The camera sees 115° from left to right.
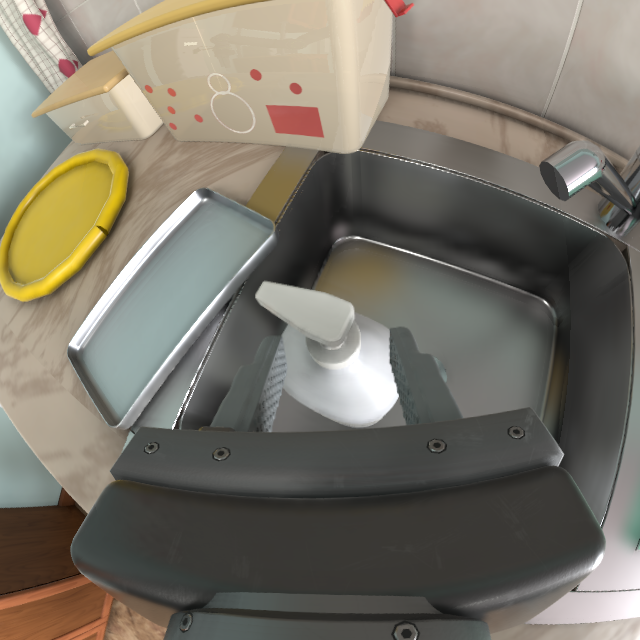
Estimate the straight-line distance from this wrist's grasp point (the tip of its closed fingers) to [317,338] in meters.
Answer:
0.02

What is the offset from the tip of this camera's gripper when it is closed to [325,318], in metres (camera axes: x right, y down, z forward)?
(-0.006, -0.015, -0.017)

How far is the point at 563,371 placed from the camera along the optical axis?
0.30m

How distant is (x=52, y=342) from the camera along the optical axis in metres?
0.26

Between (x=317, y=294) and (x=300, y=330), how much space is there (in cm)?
1.9

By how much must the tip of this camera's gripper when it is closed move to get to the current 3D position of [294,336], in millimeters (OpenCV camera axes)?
(-27, -3, 62)

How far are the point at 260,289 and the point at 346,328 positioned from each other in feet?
0.15

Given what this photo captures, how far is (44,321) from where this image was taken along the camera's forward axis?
0.28 m

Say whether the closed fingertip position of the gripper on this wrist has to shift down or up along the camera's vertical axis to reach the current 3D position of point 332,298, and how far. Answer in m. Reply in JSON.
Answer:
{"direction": "up", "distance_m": 0.025}

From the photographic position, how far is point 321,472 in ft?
0.20

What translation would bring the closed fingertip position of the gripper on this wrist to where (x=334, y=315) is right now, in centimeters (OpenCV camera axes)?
(-0.2, -1.7, -1.7)

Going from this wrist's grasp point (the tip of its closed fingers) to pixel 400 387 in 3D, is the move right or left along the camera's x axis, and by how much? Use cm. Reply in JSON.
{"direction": "right", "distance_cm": 2.5}

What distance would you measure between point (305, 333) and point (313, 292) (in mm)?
20

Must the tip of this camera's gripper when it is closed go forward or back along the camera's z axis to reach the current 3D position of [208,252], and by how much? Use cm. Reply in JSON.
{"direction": "forward", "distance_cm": 9.9}

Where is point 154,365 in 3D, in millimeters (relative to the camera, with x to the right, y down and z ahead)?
(-133, 37, 231)

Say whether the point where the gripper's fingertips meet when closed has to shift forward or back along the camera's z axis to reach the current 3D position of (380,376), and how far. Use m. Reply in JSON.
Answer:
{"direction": "forward", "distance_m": 0.043}

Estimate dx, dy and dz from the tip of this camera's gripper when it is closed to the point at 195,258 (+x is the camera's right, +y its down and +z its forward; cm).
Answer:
(-11.8, -6.9, 10.0)

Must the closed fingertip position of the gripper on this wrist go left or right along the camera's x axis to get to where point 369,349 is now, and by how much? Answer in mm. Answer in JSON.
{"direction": "right", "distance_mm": 23}

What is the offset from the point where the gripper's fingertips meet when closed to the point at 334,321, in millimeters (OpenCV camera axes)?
(-2, -14, -18)

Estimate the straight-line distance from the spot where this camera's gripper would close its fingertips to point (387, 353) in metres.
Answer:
0.06
